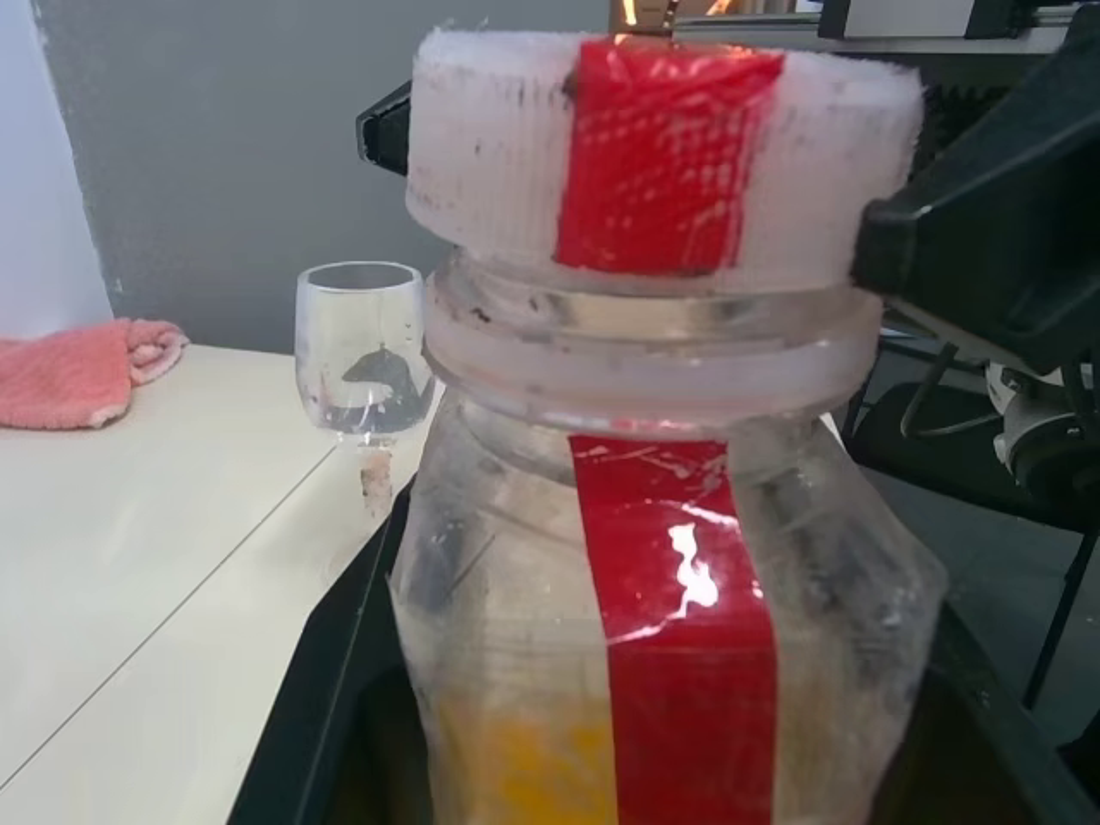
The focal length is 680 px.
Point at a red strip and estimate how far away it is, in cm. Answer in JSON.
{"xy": [666, 119], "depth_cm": 5.9}
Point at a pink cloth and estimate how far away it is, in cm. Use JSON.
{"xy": [71, 378], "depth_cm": 59.0}
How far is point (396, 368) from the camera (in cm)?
32.4
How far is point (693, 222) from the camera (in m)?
0.060
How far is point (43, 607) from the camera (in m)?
0.365
